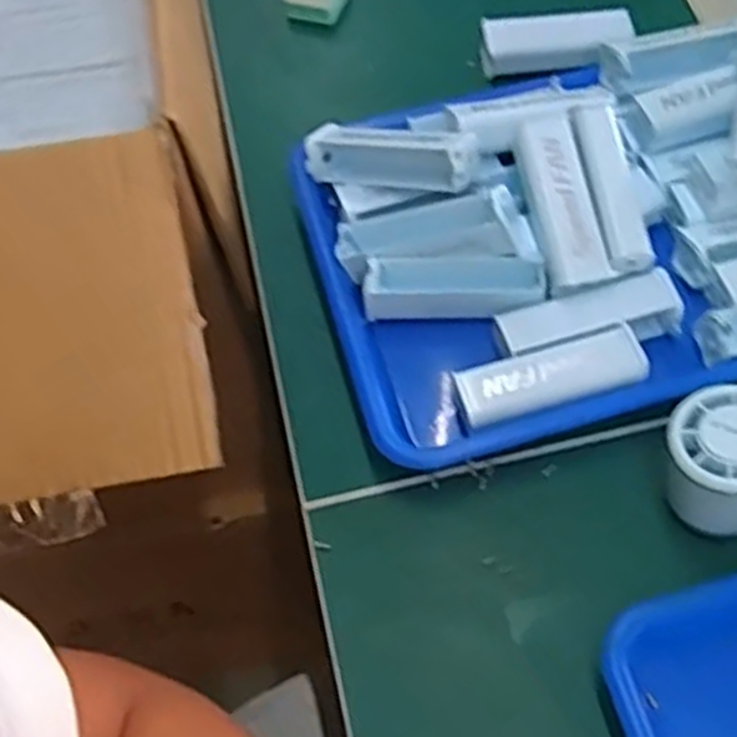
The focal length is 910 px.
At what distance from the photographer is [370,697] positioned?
1.392ft

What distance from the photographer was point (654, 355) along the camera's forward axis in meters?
0.515

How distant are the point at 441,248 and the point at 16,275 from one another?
22.1 centimetres

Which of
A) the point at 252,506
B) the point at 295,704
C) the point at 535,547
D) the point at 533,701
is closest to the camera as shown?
the point at 533,701

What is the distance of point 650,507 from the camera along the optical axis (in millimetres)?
457

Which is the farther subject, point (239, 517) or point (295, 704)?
point (239, 517)

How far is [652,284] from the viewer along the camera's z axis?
0.505 metres

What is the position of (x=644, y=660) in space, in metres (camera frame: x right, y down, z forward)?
(0.129, 0.136, 0.405)

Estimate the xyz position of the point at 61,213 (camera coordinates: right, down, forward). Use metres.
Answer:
(-0.152, -0.076, 0.482)

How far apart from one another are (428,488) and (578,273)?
14.4 centimetres

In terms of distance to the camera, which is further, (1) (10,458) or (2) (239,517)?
(2) (239,517)

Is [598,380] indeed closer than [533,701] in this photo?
No

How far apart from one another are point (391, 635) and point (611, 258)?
0.234m

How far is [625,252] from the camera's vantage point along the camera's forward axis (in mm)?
497

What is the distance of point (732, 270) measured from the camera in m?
0.503

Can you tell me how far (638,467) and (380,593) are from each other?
152 millimetres

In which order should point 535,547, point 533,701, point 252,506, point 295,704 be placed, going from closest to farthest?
point 533,701, point 535,547, point 295,704, point 252,506

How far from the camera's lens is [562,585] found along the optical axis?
0.441 metres

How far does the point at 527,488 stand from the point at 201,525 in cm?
42.6

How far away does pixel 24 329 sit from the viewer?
481mm

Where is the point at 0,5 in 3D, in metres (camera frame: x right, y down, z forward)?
(-0.233, -0.230, 0.631)

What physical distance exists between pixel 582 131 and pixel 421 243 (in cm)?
11.1

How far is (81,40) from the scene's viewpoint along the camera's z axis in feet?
1.944
